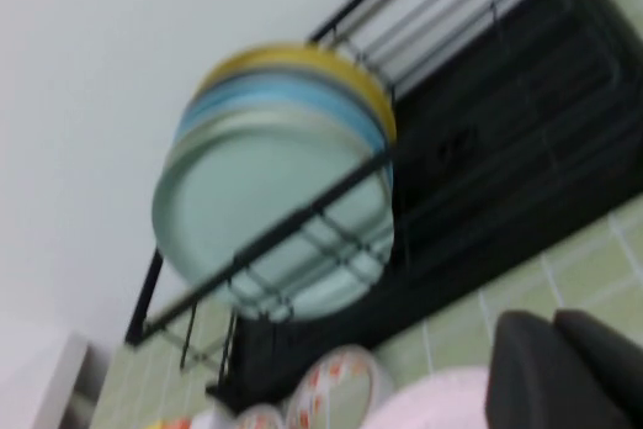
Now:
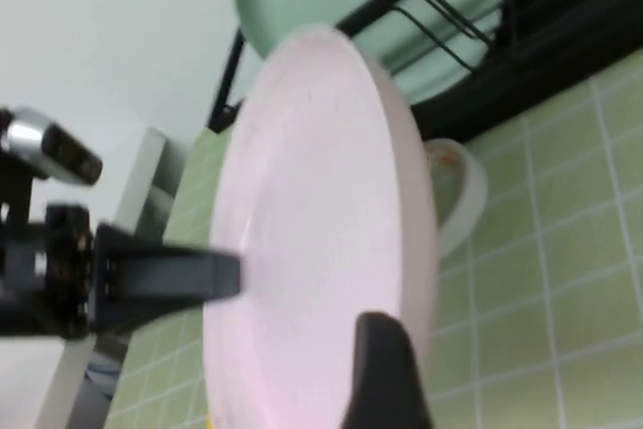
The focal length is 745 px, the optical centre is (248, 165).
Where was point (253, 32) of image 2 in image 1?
[170, 249]
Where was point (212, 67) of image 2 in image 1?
[134, 277]
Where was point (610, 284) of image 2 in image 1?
out of view
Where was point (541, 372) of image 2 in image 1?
out of view
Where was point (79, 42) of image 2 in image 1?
[0, 257]
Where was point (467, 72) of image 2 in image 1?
[366, 287]
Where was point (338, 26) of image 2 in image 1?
[246, 250]
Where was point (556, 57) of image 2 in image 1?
[444, 277]
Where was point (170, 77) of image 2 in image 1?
[92, 288]
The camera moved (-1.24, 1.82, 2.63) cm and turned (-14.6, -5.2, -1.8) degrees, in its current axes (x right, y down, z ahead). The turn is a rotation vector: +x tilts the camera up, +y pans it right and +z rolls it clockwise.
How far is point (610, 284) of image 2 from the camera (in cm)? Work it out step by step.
Same point in image 1: out of view, so can't triangulate
Depth ≈ 35.9 cm
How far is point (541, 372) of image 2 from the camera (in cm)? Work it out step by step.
Same point in image 1: out of view, so can't triangulate
Depth ≈ 36.4 cm
